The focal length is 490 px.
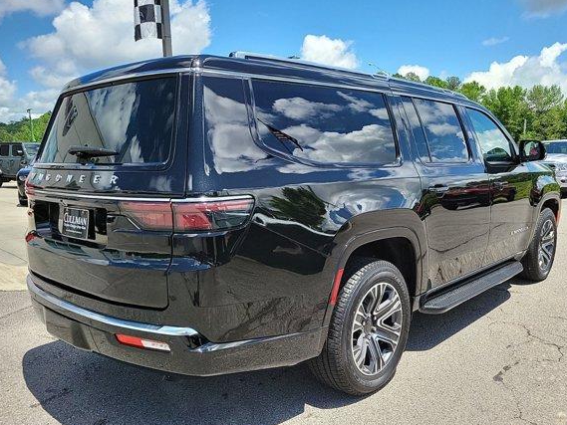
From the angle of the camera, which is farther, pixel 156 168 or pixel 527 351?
pixel 527 351

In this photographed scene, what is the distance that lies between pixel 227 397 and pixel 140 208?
143cm

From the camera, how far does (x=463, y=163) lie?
13.1ft

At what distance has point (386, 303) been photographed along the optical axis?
316 centimetres

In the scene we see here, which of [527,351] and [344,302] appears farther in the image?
[527,351]

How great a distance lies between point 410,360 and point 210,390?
1.45m

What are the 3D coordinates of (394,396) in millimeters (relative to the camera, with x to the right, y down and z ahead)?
(693, 1155, 3067)

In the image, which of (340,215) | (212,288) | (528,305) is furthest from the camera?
(528,305)

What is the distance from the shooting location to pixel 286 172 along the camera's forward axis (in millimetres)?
2539

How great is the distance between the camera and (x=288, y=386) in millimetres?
3207

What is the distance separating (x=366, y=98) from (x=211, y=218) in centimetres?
155

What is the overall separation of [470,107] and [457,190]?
3.76 ft

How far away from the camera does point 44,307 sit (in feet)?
9.59

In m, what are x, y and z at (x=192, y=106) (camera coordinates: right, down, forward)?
(-0.43, -0.50, 2.35)

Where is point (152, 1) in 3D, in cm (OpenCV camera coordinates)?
(-159, -257, 600)

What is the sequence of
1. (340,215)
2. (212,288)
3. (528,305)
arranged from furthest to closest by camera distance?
(528,305)
(340,215)
(212,288)

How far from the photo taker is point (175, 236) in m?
2.25

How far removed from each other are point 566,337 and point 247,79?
3284 millimetres

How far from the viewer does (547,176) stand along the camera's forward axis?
541 cm

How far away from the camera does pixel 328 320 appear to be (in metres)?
2.72

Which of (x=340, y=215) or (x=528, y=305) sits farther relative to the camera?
(x=528, y=305)

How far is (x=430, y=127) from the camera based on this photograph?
12.4 feet

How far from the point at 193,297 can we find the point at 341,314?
3.11 ft
